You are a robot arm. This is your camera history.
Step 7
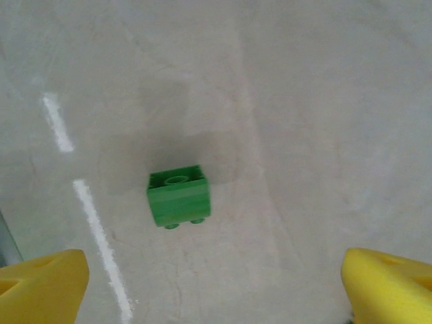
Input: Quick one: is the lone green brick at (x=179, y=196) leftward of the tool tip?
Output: Yes
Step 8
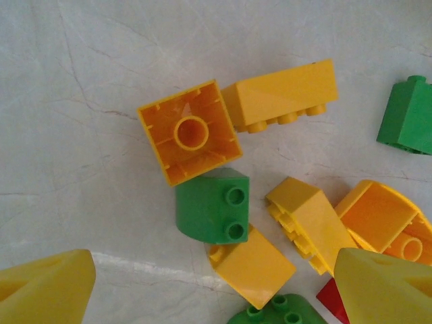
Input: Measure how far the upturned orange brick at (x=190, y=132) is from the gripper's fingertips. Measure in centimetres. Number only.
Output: 5.1
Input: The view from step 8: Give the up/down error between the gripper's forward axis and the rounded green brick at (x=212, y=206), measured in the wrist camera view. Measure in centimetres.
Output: 0.2 up
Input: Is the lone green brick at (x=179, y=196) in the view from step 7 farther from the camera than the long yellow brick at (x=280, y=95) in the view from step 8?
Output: Yes
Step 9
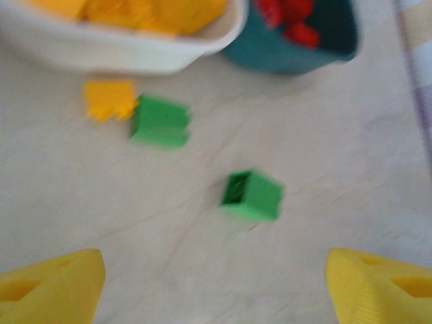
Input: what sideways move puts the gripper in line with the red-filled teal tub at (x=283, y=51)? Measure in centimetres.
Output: 5.9 to the right
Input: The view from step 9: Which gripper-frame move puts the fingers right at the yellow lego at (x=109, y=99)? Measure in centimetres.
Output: 7.0 to the left; 3.3 up; 11.1 forward
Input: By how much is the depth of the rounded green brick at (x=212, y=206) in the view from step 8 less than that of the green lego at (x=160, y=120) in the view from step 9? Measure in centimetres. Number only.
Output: 7.6
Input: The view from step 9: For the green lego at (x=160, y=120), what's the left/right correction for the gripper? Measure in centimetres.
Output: 3.9 to the left
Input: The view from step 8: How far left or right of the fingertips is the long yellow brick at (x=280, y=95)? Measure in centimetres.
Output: 2.9 to the right
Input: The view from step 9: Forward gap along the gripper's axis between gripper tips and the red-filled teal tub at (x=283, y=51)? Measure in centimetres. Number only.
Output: 16.7
